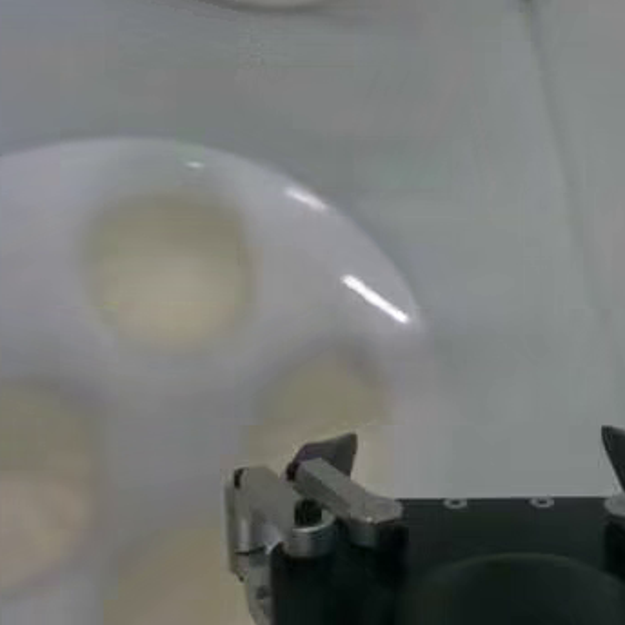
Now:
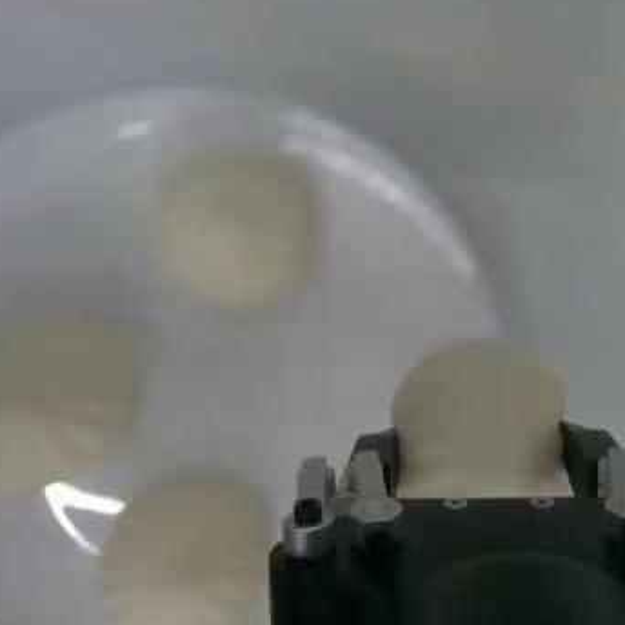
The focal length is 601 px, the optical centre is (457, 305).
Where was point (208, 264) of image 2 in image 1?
[152, 305]
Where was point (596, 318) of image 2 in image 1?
[494, 305]
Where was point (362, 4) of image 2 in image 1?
[244, 57]
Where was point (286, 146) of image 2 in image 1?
[212, 181]
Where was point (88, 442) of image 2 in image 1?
[58, 516]
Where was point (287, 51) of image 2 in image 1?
[186, 101]
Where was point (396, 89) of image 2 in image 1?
[290, 129]
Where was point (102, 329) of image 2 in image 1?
[52, 390]
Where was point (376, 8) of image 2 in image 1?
[257, 60]
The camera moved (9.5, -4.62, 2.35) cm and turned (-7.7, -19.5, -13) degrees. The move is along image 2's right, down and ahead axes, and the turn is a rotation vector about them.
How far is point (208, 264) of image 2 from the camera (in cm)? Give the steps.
Match in image 1: (152, 305)
Lens distortion: small
Corrected for the turn = (152, 305) rotated by (7.7, 19.5, 13) degrees = (391, 187)
Shift in x = 391 − 208 = 183 px
Pixels from centre = 391 − 457 = -66 px
Depth = (focal length × move right − pixels from centre × move ahead) ÷ shift = (601 × 9.5 − (-66) × 2.35) ÷ 183 = (5709.5 − (-155.1)) ÷ 183 = 5864.6 ÷ 183 = 32.0 cm
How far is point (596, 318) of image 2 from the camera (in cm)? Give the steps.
Match in image 1: (494, 305)
Lens distortion: small
Corrected for the turn = (494, 305) rotated by (7.7, 19.5, 13) degrees = (721, 254)
Shift in x = 721 − 596 = 125 px
Pixels from centre = 721 − 457 = 264 px
Depth = (focal length × move right − pixels from centre × move ahead) ÷ shift = (601 × 9.5 − 264 × 2.35) ÷ 125 = (5709.5 − 620.4) ÷ 125 = 5089.1 ÷ 125 = 40.7 cm
